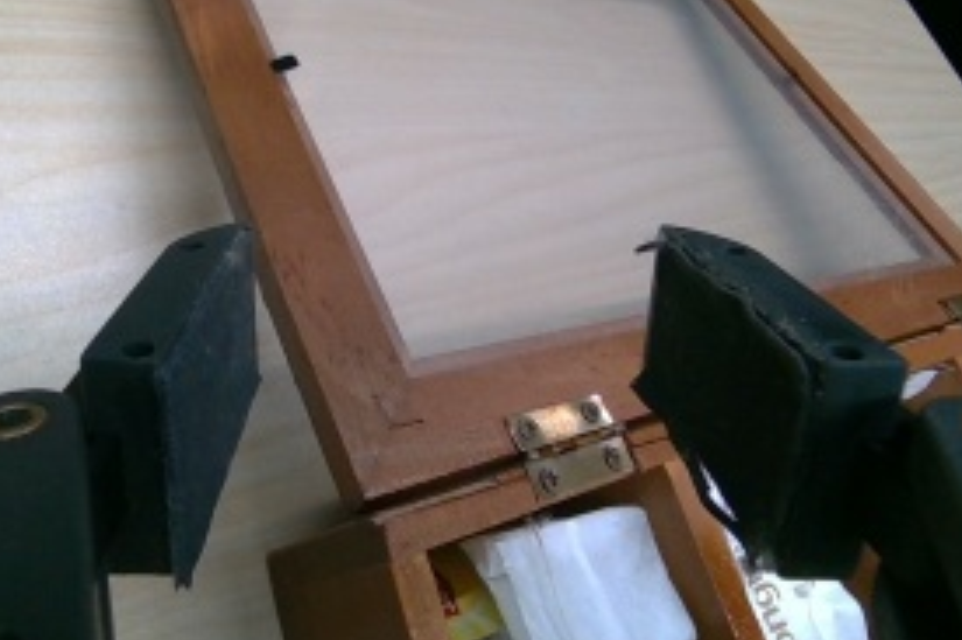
Prompt: Find the distance between the lid @ (508, 89) and the camera. Tell me briefly.
Response: It's roughly 26 cm from the lens.

Prompt: Would the hinge @ (568, 435) make it through a 3.6 cm-wide passage?
Response: Yes

Prompt: Camera-to-hinge @ (568, 435) range? Tell me briefly.
Response: Maybe 14 cm.

